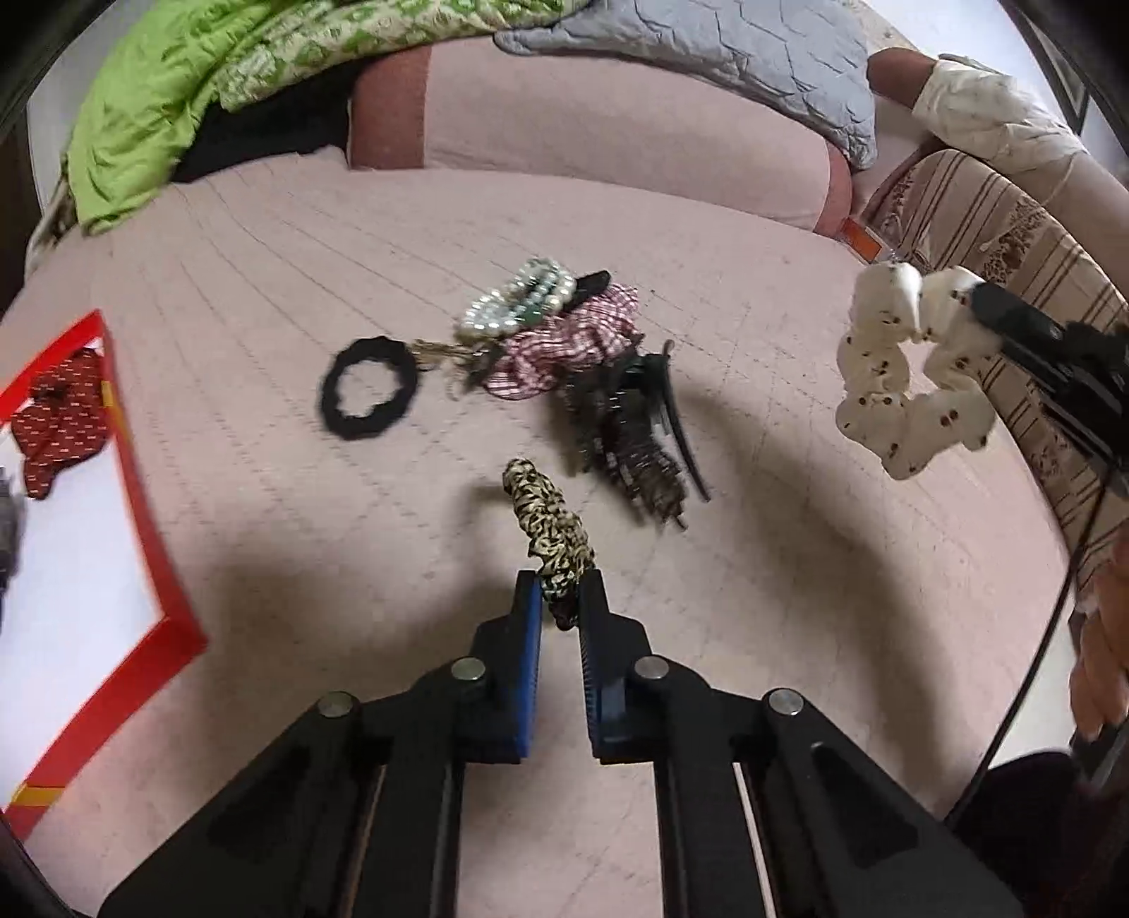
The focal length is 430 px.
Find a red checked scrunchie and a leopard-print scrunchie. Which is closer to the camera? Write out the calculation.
Red checked scrunchie: at (571, 343), depth ≈ 19.4 cm
Leopard-print scrunchie: at (547, 519), depth ≈ 13.4 cm
Comparison: 13.4 < 19.4
Answer: leopard-print scrunchie
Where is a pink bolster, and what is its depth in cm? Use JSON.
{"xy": [585, 134], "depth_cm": 42.0}
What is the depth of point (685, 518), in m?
0.187
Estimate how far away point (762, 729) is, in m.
0.063
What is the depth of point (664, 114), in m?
0.412
